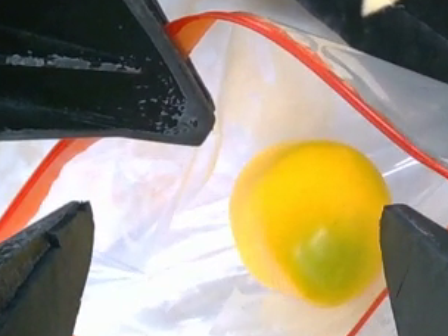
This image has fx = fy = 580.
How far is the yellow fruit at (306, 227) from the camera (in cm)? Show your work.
Real span ≈ 5.9 cm
Edges: (298, 294), (317, 142)
Apparent span = √((317 − 298)² + (294 − 142)²) = 153 px
Depth = focal length × real span ÷ apparent span = 580 × 5.9 ÷ 153 = 22.4 cm
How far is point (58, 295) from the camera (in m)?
0.122
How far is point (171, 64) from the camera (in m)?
0.160
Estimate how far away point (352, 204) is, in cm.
20.6
